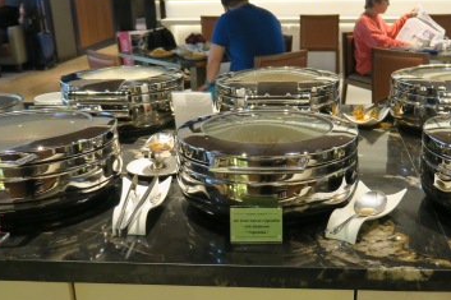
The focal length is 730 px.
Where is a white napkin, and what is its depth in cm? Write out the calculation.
Location: (358, 221)
Edges: (325, 235), (405, 188)
Size in pixels = sqrt((405 - 325)^2 + (235 - 188)^2) = 93 px
Physical size ≈ 18.1 cm
Depth = focal length * physical size / size in pixels = 730 * 18.1 / 93 = 142.1 cm
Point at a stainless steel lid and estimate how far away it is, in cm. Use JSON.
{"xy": [26, 134], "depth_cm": 155.1}
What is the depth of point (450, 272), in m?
1.31
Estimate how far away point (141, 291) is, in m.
1.39
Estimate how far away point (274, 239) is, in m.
1.40
